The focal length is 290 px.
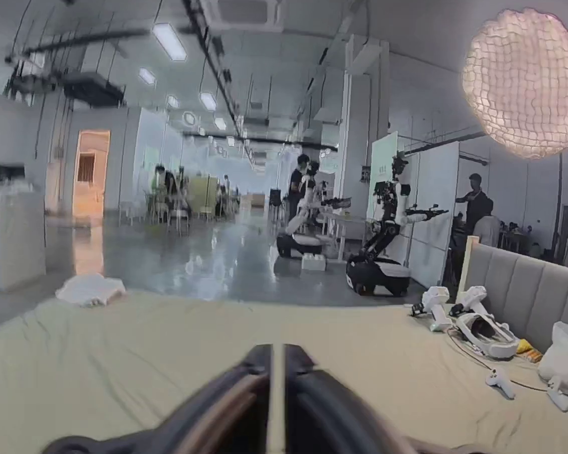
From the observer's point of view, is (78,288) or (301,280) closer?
(78,288)

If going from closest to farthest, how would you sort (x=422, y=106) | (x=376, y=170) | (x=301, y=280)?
(x=301, y=280), (x=376, y=170), (x=422, y=106)

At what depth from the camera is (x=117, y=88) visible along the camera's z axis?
5911 millimetres

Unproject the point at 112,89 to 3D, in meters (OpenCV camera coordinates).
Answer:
(-4.203, -3.388, 5.638)

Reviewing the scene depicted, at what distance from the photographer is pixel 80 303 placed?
0.915 m

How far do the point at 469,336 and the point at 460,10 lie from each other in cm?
625.1

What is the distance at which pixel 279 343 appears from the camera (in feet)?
2.923

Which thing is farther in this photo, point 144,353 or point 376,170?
point 376,170

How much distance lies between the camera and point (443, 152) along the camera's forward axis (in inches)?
116.72

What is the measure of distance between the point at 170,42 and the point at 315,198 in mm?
3500

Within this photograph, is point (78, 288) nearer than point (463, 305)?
Yes

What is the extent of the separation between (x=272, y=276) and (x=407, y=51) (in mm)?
6633

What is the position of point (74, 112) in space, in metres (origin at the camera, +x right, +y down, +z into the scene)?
(-5.651, -3.103, 5.915)

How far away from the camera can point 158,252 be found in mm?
3879

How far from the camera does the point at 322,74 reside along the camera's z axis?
7084 mm

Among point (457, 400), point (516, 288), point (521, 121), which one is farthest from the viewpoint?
point (521, 121)

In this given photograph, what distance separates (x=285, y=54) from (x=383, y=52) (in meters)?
2.650

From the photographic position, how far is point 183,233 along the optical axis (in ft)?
18.031

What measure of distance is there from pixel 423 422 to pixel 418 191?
353.6 cm

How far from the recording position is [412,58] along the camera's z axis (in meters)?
6.297

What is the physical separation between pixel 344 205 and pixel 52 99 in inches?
293.80

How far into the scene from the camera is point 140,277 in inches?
107.31

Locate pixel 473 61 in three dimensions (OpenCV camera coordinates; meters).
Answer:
(1.090, -0.951, 1.221)
